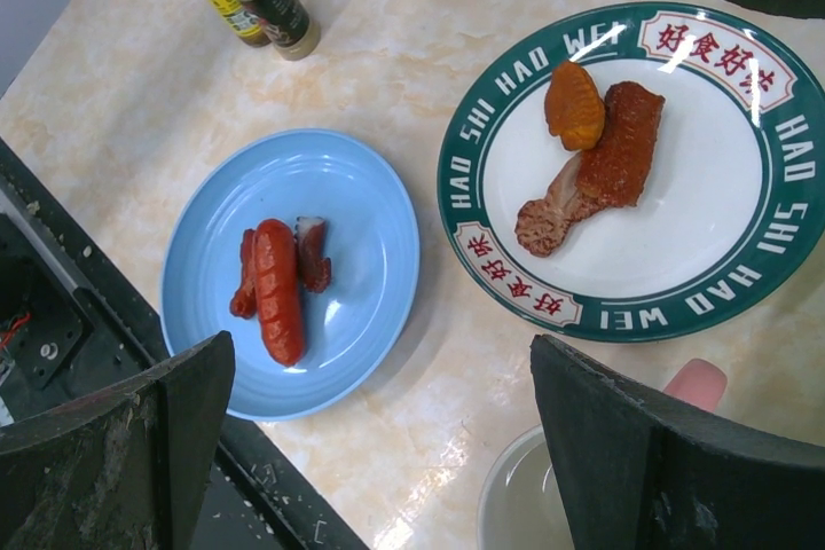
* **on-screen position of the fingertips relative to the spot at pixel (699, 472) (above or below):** Above.
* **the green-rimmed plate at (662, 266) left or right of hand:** Right.
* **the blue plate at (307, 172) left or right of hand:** Left.
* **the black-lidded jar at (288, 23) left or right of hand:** Left.
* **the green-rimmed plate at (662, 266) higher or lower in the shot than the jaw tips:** Higher.
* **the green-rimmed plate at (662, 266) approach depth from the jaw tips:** 94 millimetres.
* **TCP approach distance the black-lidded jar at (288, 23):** 305 millimetres.
